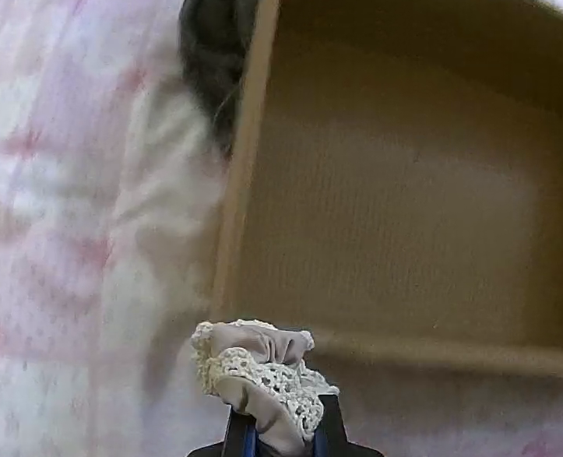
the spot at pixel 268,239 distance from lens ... 26.8 cm
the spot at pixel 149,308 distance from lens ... 23.2 cm
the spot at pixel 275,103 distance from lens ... 27.9 cm
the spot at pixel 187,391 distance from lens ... 21.8 cm
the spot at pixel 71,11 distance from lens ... 31.0 cm
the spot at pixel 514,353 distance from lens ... 22.3 cm
